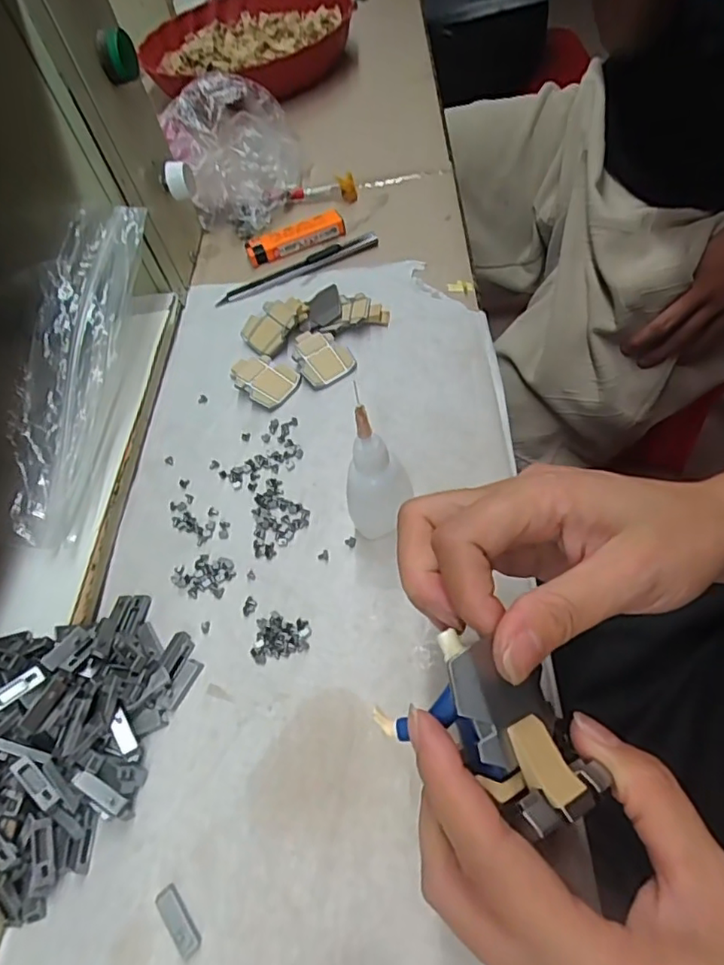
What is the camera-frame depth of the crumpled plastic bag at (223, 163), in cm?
48.1
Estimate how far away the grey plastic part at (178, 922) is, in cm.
22.9
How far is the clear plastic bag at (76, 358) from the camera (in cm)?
33.7
